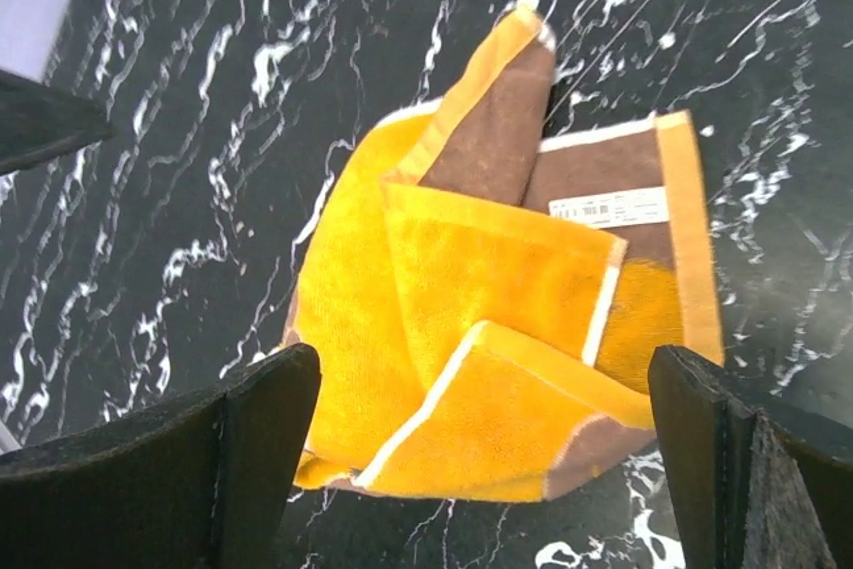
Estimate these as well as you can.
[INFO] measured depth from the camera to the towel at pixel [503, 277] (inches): 11
